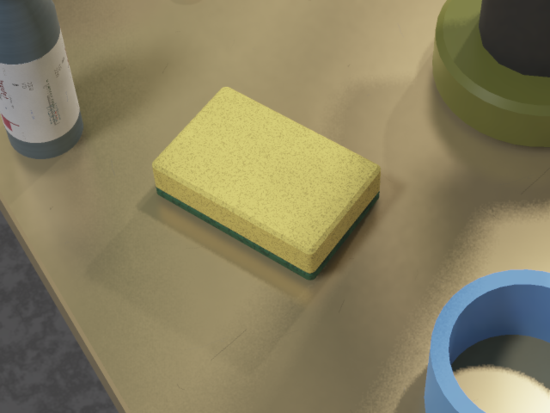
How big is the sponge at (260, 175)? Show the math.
True size ~ 10.8 cm
Edge pixels: (182, 131), (353, 228)
Apparent size = sqrt((353 - 182)**2 + (228 - 131)**2) = 197 px
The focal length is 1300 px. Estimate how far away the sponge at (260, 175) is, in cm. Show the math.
Depth = focal length * true size / apparent size = 1300 * 10.8 / 197 = 71.3 cm
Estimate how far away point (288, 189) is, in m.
0.686
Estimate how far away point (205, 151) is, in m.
0.703
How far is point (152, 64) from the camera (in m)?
0.778
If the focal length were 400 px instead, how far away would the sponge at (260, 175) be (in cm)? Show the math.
Depth = focal length * true size / apparent size = 400 * 10.8 / 197 = 21.9 cm
